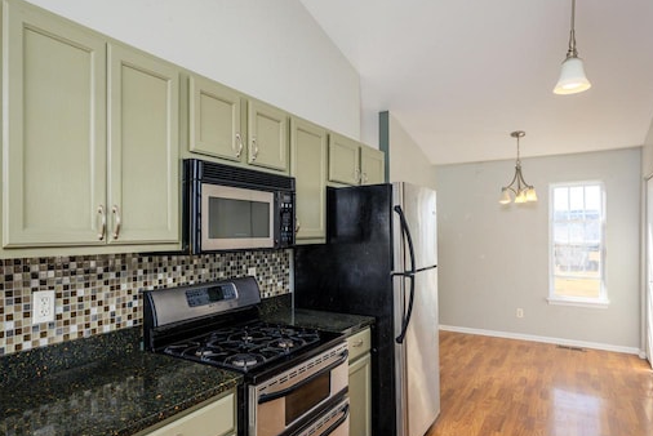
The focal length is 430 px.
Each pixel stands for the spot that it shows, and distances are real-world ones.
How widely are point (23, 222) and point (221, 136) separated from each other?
94 centimetres

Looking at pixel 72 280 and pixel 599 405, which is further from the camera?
pixel 599 405

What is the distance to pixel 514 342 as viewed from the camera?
5.65 m

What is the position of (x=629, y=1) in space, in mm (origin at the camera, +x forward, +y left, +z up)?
(2858, -1895, 1358)

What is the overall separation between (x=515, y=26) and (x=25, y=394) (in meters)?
3.54

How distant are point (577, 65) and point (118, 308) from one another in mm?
2533

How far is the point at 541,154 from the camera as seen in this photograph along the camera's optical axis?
560 cm

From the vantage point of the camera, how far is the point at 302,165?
2.57 meters

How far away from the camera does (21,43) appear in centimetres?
122

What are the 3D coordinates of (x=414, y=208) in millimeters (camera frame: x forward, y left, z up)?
(2846, -574, 61)

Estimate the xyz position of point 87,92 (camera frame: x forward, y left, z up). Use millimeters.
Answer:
(1388, 805, 422)

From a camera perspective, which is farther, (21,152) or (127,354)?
(127,354)

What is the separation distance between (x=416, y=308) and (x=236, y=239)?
1.39 metres

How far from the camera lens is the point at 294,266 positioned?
3045 millimetres

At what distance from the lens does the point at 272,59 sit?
2858mm

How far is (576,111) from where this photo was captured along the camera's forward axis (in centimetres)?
428

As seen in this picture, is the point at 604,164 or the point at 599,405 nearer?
the point at 599,405

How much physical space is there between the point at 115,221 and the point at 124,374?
60 centimetres

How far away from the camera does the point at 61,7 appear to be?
1626 mm

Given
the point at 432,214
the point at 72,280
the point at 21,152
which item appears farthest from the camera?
the point at 432,214

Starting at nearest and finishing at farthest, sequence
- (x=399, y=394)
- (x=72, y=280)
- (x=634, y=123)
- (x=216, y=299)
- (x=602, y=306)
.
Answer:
1. (x=72, y=280)
2. (x=216, y=299)
3. (x=399, y=394)
4. (x=634, y=123)
5. (x=602, y=306)

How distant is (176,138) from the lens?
5.64 feet

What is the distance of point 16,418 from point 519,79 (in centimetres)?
404
